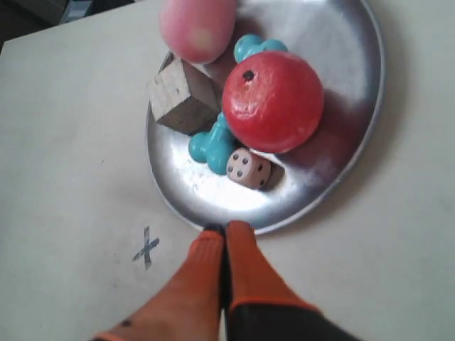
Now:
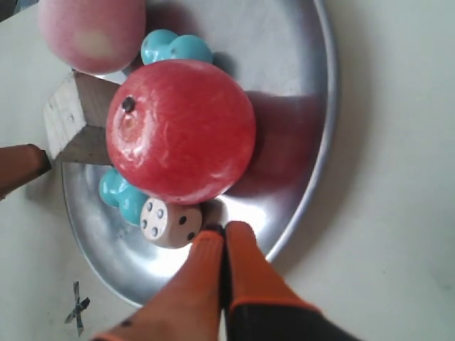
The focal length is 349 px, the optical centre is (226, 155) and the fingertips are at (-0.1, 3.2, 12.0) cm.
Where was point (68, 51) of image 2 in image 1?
[182, 43]
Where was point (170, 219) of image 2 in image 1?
[254, 164]
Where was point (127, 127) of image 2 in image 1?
[245, 90]
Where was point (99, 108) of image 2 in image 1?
[196, 86]
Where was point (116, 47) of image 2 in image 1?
[215, 44]
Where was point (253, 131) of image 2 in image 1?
[321, 110]
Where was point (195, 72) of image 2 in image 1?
[295, 59]
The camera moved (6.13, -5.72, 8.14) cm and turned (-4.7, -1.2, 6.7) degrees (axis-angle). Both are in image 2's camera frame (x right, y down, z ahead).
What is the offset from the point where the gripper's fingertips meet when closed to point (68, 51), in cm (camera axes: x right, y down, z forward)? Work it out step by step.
In image 1: (182, 43)
Lens distortion: small
Corrected for the turn = (182, 43) rotated by (4.7, 1.2, -6.7) degrees = (173, 17)
Shift in x = 173 - 68 = 105 px
Pixels from centre = 173 - 226 = -53 px
Depth = (focal length * move right - pixels from centre * move ahead) / shift = (349 * 6.13 - (-53) * 8.14) / 105 = (2139.37 - (-431.42)) / 105 = 2570.79 / 105 = 24.5 cm
Right of the camera: about -10.9 cm
Down from the camera: about -7.2 cm
Offset = (right, down, depth) - fingertips = (-10.9, -7.2, 24.5) - (-0.1, 3.2, 12.0) = (-10.8, -10.4, 12.5) cm
Between the fingers? no
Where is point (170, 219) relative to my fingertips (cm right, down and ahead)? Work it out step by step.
In image 1: (254, 164)
Lens distortion: small
Corrected for the turn = (254, 164) rotated by (4.7, 1.2, -6.7) degrees = (261, 132)
Shift in x = 261 - 170 = 91 px
Pixels from centre = 261 - 226 = 35 px
Depth = (focal length * move right - pixels from centre * move ahead) / shift = (349 * 6.13 - 35 * 8.14) / 91 = (2139.37 - 284.9) / 91 = 1854.47 / 91 = 20.4 cm
Right of the camera = (x - centre x) * depth / focal length = (170 - 226) * 20.4 / 349 = -3.3 cm
Down from the camera = (y - centre y) * depth / focal length = (219 - 155) * 20.4 / 349 = 3.7 cm
Offset = (right, down, depth) - fingertips = (-3.3, 3.7, 20.4) - (-0.1, 3.2, 12.0) = (-3.2, 0.5, 8.4) cm
Between the fingers? no
